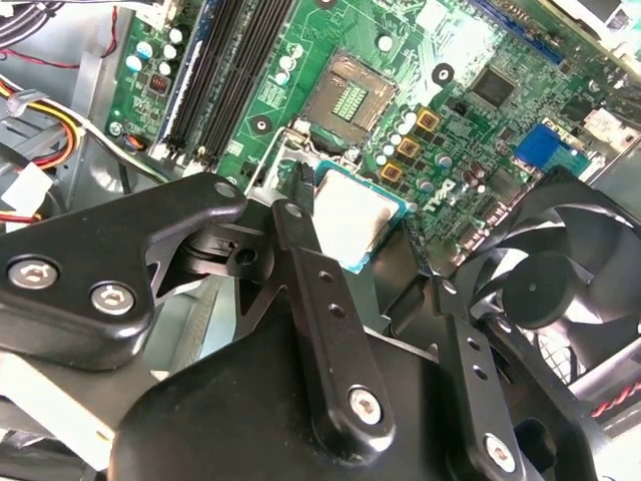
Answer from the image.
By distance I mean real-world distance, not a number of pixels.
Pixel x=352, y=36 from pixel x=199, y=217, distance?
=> 160 millimeters.
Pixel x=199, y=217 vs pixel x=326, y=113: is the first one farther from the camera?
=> No.
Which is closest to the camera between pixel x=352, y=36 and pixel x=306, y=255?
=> Pixel x=306, y=255.
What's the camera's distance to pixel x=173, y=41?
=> 196 millimeters.
